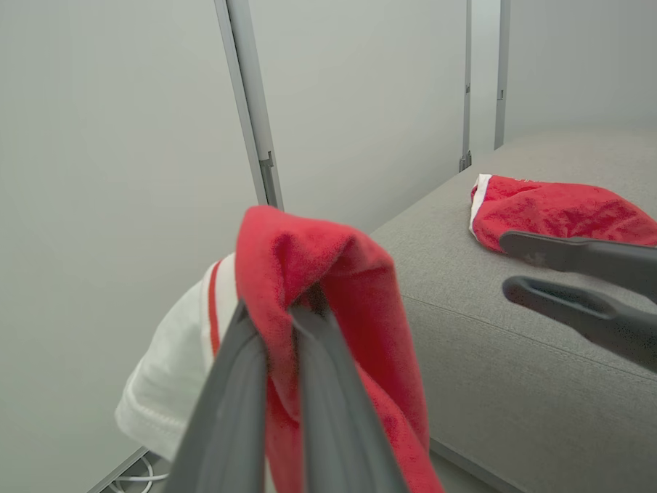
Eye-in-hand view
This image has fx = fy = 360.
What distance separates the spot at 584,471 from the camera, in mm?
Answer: 392 mm
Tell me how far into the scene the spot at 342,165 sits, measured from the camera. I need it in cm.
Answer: 94.5 cm
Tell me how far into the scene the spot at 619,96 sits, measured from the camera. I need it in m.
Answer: 1.168 m
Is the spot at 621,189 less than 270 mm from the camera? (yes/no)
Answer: No
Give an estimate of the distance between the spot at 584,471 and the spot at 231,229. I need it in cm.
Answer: 61.7 cm
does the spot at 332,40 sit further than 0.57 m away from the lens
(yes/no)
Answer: Yes
